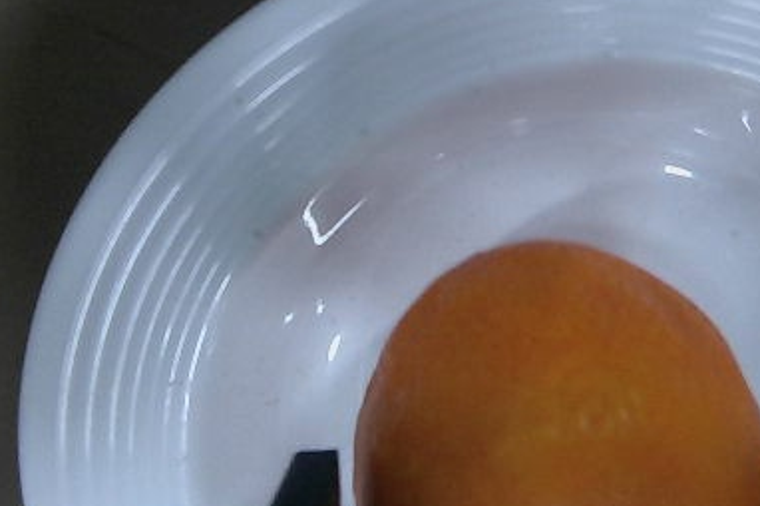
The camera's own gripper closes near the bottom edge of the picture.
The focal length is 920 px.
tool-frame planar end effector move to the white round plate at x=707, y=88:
1 inch to the right, 3 inches up
